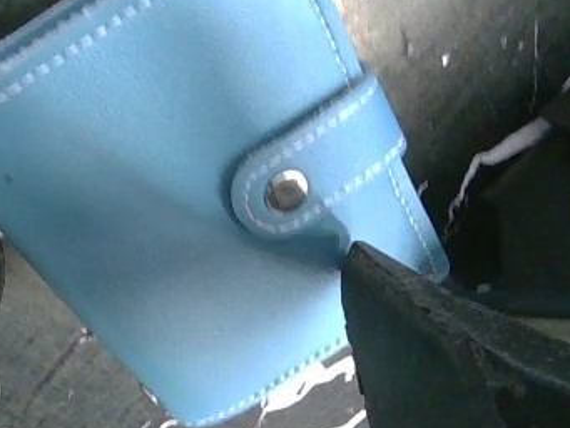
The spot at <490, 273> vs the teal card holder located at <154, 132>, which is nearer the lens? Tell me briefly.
The teal card holder located at <154, 132>.
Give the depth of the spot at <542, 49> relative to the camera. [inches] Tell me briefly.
6.7 inches from the camera.
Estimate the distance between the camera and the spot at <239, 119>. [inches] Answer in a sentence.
It's about 4.9 inches away.
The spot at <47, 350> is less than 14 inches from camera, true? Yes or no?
yes
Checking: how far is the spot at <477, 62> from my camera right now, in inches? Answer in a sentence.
That's 6.5 inches.
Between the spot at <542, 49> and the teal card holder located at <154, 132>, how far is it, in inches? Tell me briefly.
Just about 4.1 inches.
